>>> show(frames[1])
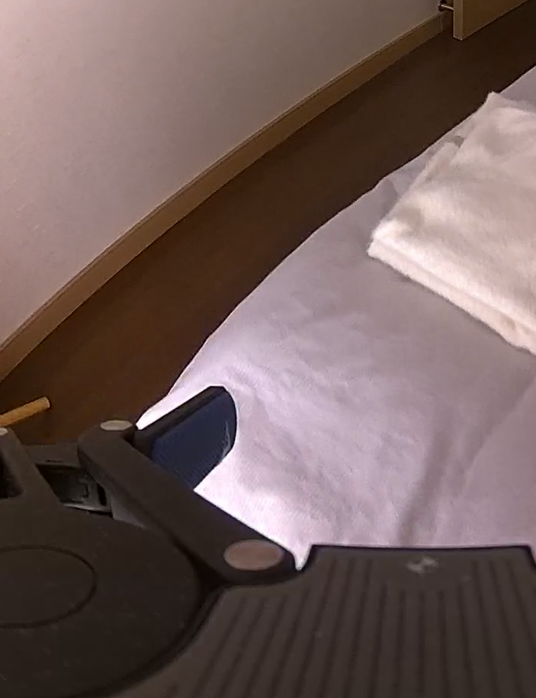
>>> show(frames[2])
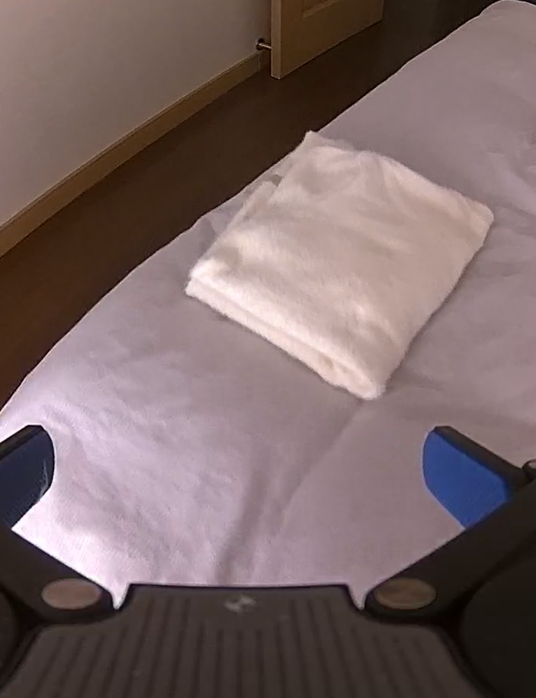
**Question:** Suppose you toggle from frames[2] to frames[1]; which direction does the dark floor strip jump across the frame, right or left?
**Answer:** Right

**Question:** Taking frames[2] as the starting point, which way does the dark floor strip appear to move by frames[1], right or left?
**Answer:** Right

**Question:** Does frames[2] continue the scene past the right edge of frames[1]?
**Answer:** Yes

